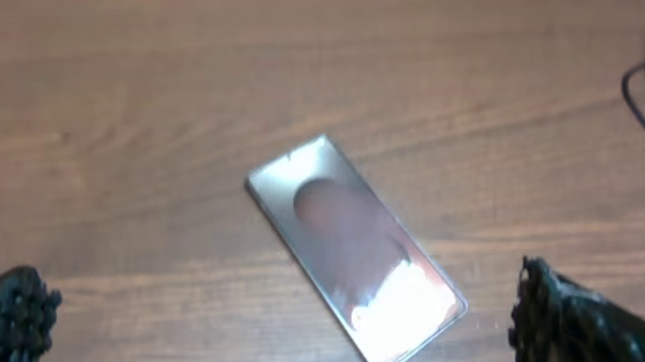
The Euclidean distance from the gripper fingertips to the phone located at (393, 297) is 25.9 centimetres.
